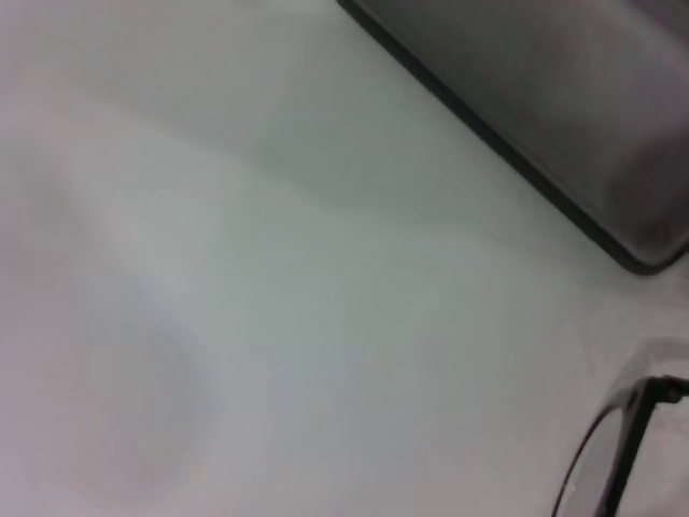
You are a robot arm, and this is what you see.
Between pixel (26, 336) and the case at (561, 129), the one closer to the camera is the case at (561, 129).
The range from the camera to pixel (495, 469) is 8.1 inches.
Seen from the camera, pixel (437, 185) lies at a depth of 9.0 inches.
